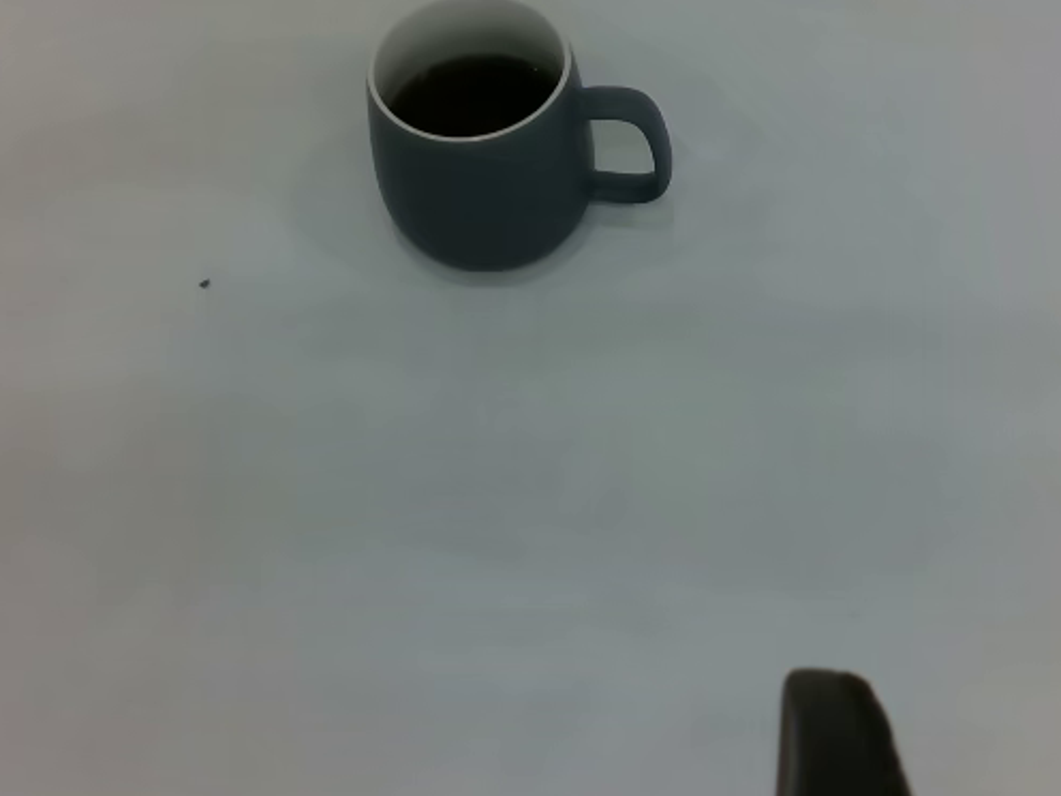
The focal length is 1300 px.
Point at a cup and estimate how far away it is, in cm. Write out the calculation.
Position in the image: (484, 157)
Edges: (440, 0), (564, 239)
Span in the image = sqrt((564 - 440)**2 + (239 - 0)**2) = 269 px
True span ~ 11.7 cm
Distance from the camera = focal length * true span / span in the image = 1300 * 11.7 / 269 = 56.5 cm
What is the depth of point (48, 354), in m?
0.567
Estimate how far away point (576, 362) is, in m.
0.558
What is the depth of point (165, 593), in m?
0.512
